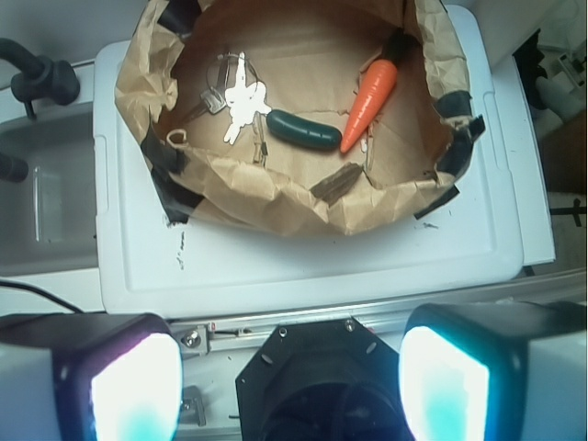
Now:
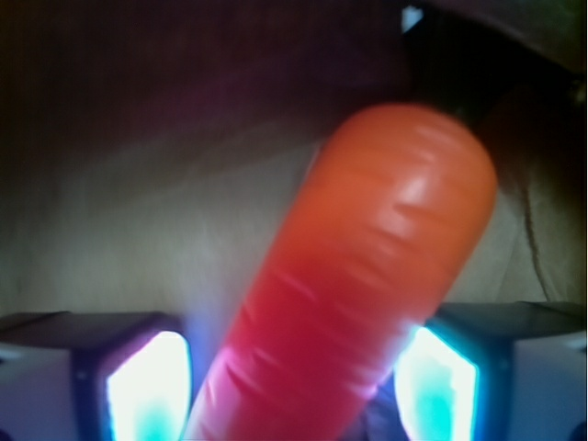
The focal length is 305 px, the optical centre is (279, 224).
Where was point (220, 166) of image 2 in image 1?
[346, 50]
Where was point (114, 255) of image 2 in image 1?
[319, 63]
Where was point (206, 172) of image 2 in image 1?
[343, 51]
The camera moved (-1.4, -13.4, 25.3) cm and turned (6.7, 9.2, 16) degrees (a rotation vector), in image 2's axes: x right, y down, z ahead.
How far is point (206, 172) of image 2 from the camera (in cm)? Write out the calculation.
Same point in image 1: (343, 51)
Lens distortion: too large to triangulate
Depth by eye: about 7.3 cm
